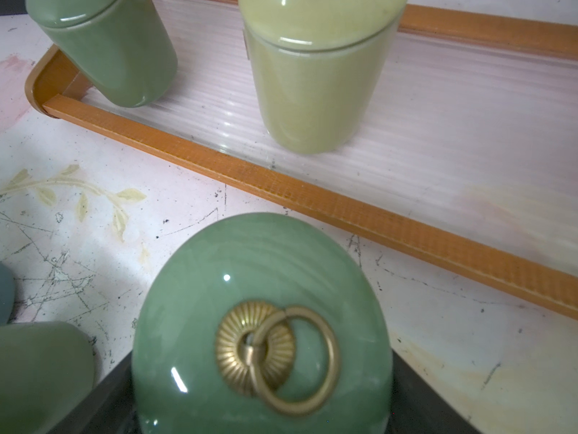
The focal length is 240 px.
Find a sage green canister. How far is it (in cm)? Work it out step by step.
Location: (260, 300)
Edge pixels: (137, 323), (384, 323)
Size in the image = 384 - 137 = 247 px
True size ≈ 7.8 cm
Distance from the camera = focal length * true size / size in the image = 240 * 7.8 / 247 = 7.6 cm
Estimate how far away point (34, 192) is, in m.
0.23
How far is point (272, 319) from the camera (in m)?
0.07
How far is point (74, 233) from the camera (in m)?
0.21
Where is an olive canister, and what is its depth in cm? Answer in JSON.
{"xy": [318, 44], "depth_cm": 10.2}
